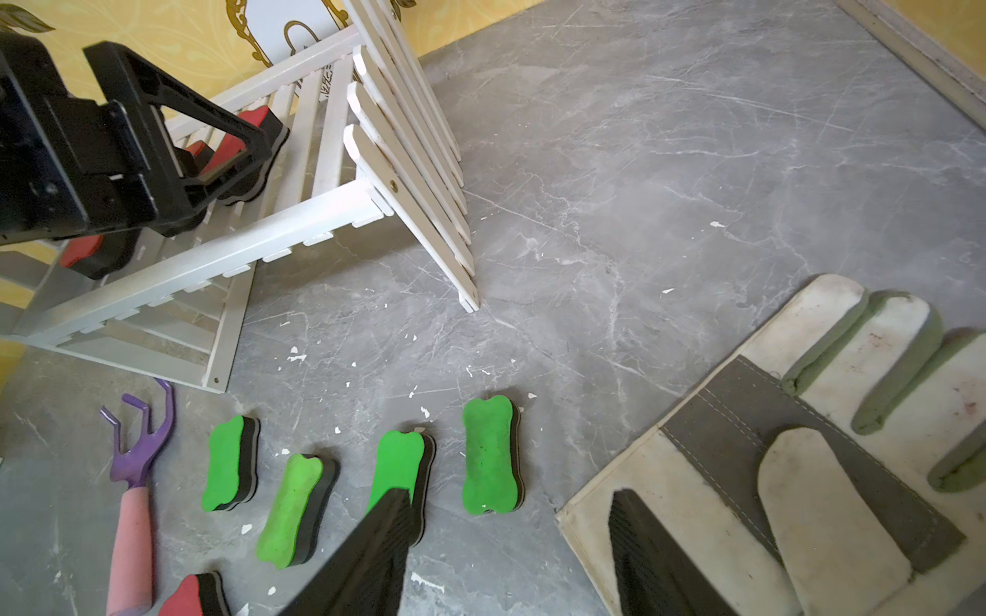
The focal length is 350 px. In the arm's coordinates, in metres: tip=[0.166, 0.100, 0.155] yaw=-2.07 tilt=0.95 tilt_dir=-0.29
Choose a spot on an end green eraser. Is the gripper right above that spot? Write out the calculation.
End green eraser: at (231, 484)
Spot straight below the gripper: (572, 500)
Error right in the image ~ -0.283 m
Error up in the image ~ 0.007 m
Image right, in the arm's axes = (cos(yaw), sin(yaw)) = (cos(-2.07), sin(-2.07)) = (-0.479, -0.878)
Image up, in the arm's axes = (-sin(yaw), cos(yaw)) = (0.878, -0.479)
Move = error right * image right + error up * image up = -0.283 * (-0.479, -0.878) + 0.007 * (0.878, -0.479) = (0.142, 0.245) m
New position = tip + move = (0.166, 0.100) + (0.142, 0.245) = (0.308, 0.345) m
Distance to move = sqrt(0.142**2 + 0.245**2) = 0.283 m
Lined up (within 0.02 m)? 0.283 >= 0.02, so no
